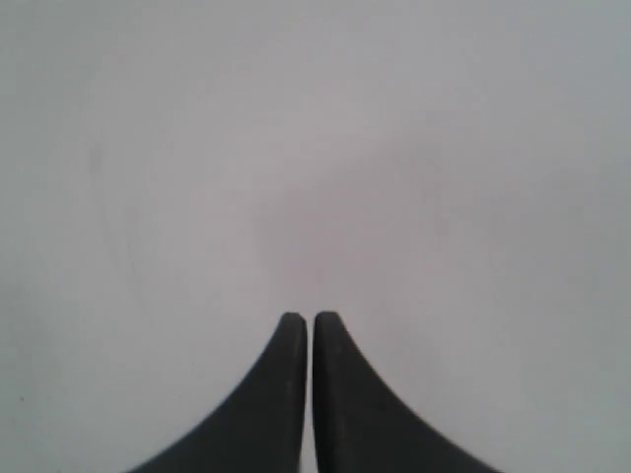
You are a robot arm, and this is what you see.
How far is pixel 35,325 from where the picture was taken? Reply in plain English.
I'd estimate 319 millimeters.
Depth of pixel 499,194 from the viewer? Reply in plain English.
297 millimeters or so.
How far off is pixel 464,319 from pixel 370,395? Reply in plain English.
The distance is about 226 millimeters.
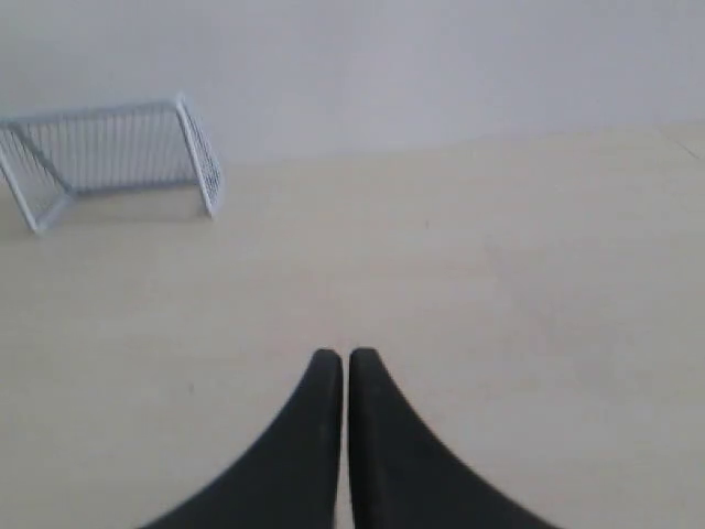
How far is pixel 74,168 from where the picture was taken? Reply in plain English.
I'd estimate 683 millimeters.
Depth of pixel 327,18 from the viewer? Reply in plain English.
615 millimeters or so.
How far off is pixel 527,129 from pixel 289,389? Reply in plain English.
The distance is about 482 millimeters.
